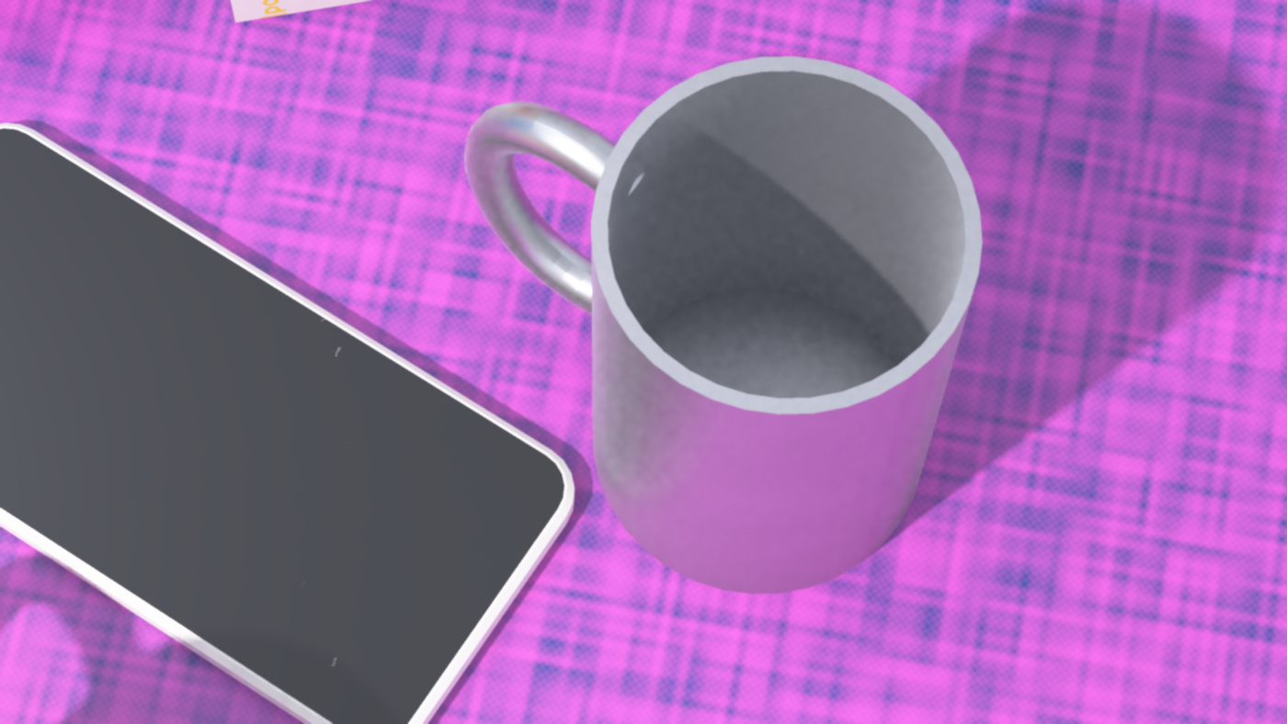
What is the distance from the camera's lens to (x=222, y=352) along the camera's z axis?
66.5 cm

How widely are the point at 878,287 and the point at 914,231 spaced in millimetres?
40

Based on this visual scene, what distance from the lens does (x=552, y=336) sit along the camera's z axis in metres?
0.676

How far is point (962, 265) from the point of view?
0.569 metres

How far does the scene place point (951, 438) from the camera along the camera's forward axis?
0.669m

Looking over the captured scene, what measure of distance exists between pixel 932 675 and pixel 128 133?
21.4 centimetres

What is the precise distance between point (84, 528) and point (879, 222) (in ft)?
0.581

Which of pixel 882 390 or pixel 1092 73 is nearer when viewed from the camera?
pixel 882 390

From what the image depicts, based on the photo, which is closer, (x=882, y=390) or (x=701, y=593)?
(x=882, y=390)

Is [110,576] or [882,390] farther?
[110,576]

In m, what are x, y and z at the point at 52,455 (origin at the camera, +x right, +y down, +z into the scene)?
(-0.124, 0.020, 0.656)

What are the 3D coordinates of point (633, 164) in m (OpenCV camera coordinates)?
(-0.002, -0.037, 0.582)

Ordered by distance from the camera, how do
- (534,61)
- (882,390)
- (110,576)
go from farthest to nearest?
(534,61) → (110,576) → (882,390)

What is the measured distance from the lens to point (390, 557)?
64.9cm

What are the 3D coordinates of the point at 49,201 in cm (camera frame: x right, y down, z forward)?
(-12.9, -3.5, 67.7)

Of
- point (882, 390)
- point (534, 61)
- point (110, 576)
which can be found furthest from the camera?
point (534, 61)

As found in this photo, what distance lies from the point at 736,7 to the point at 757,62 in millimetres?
128

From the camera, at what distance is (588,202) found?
0.688 metres

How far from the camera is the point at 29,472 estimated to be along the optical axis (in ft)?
2.148

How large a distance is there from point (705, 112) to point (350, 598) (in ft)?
0.435

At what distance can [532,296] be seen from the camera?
680 millimetres

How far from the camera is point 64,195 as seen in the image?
0.678 m

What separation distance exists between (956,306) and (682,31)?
0.162 metres
